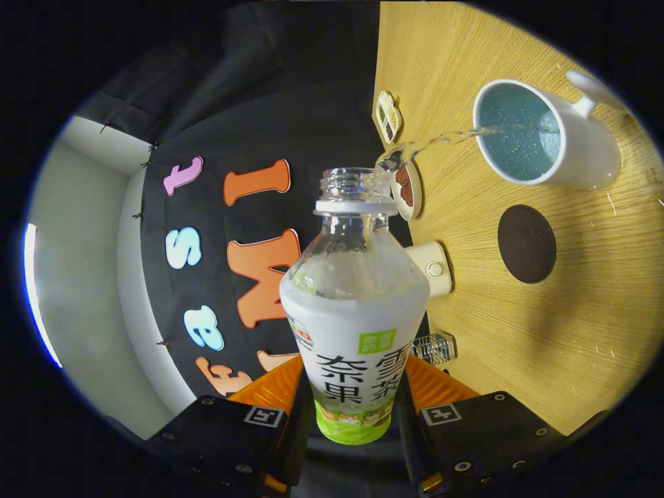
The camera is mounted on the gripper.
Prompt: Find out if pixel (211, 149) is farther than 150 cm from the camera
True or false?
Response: False.

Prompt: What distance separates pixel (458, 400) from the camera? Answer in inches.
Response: 2.6 in.

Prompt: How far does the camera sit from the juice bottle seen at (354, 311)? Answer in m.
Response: 0.067 m.

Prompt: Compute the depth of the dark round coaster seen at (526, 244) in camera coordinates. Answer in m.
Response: 0.176 m.

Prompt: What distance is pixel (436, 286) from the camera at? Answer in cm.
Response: 39.3 cm.

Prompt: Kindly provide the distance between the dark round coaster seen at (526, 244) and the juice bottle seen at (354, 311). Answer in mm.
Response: 228 mm.

